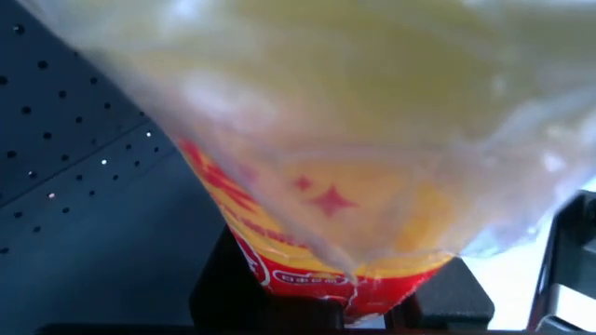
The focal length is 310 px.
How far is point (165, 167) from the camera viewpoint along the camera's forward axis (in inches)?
12.72

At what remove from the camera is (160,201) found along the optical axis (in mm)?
312

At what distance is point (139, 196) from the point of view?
0.303 metres
